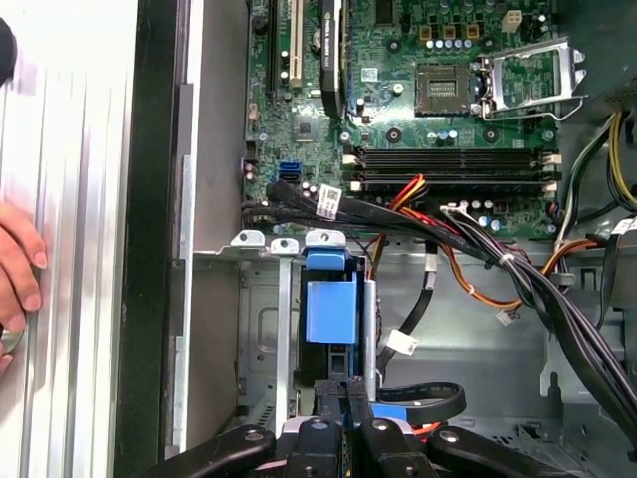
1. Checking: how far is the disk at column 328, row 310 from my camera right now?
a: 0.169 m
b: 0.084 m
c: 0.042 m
a
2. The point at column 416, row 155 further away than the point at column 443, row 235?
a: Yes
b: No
a
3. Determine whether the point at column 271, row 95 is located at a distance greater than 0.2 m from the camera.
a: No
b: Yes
b
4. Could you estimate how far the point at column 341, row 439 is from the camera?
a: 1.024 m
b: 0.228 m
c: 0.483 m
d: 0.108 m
d
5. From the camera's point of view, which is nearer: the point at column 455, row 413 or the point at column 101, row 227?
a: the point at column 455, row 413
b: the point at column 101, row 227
a
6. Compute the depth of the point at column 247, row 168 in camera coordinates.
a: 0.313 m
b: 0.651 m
a
